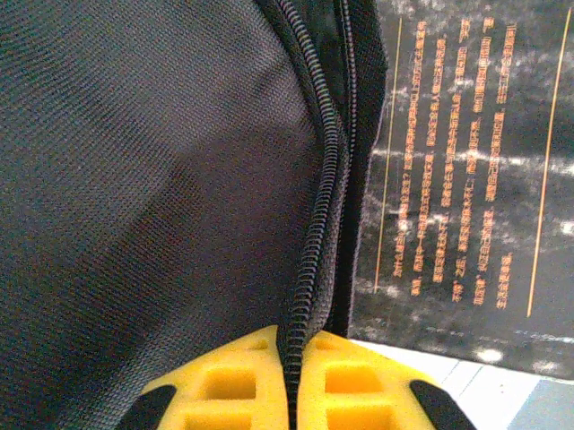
(1) Okay, the spot at pixel (413, 22) versus the spot at pixel (131, 32): which one's closer to the camera?
Solution: the spot at pixel (131, 32)
(2) For this photo, is the spot at pixel (47, 295) or the spot at pixel (455, 115) closer to the camera?
Solution: the spot at pixel (47, 295)
(3) How far is the spot at pixel (559, 344) from where the picture was taken?
Solution: 12.4 centimeters
(4) Between the spot at pixel (164, 26) and the spot at pixel (47, 295), what's the distance?
Solution: 9.1 centimeters
(5) Estimate the distance that separates the spot at pixel (545, 234) and the spot at pixel (413, 22).
Solution: 9.2 centimeters
